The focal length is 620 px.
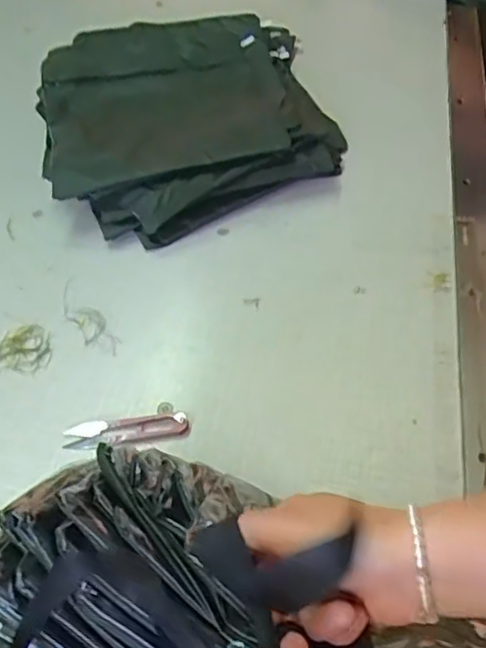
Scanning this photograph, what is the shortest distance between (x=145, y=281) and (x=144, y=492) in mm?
290

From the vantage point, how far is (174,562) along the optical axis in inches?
14.01

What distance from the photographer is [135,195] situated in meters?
0.671

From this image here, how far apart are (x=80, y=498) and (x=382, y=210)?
46.8 centimetres

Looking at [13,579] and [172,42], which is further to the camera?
[172,42]

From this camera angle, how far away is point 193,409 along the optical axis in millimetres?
530

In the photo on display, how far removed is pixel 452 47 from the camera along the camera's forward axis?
1037mm

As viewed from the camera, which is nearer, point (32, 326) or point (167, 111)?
point (32, 326)

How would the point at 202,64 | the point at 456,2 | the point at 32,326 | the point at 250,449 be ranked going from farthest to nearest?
the point at 456,2 → the point at 202,64 → the point at 32,326 → the point at 250,449

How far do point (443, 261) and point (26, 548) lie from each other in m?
0.470

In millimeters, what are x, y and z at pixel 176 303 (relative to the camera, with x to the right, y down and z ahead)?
(-65, -20, 612)

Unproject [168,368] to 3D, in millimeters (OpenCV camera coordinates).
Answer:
(-67, 41, 564)

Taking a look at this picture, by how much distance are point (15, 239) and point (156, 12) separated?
624 millimetres

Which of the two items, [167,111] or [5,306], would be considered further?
[167,111]

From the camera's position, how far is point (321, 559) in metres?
0.286

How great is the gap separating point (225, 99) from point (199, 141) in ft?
0.224

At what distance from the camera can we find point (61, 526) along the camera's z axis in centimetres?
35.5

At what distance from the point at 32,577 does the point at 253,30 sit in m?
0.755

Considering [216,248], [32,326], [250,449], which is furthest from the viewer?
[216,248]

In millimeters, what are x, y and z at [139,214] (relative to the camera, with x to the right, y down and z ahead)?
(-110, -116, 663)

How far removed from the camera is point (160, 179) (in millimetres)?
671

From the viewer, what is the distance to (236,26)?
863mm

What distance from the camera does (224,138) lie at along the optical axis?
0.691 metres
